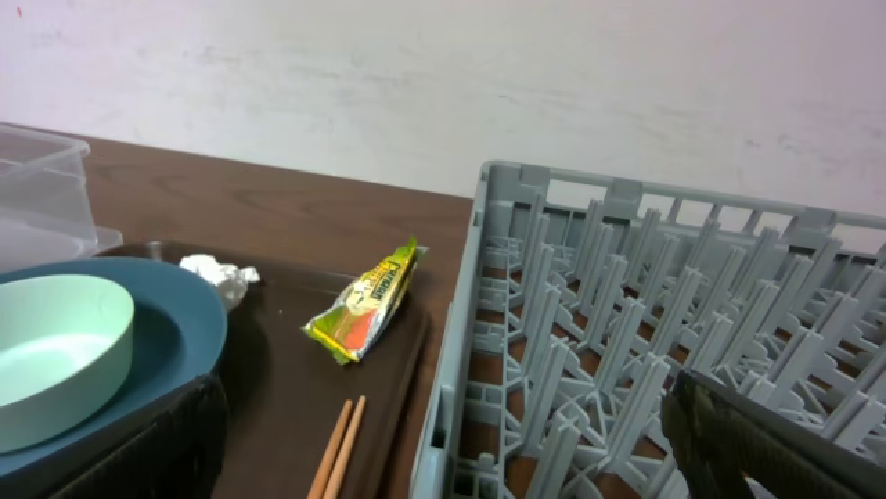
(1) To set a sponge in the opposite half of the image from the part of the blue dish near column 180, row 327, should the robot put it in the right or left half?
Solution: Right.
(2) If you were aiming the camera, would you swing it left or right to put the blue dish near column 180, row 327 dead centre?
Solution: Left.
(3) Sweeping your eyes across from the left edge, would the mint-green bowl near column 65, row 312 be seen after or before the midpoint?
Solution: Before.
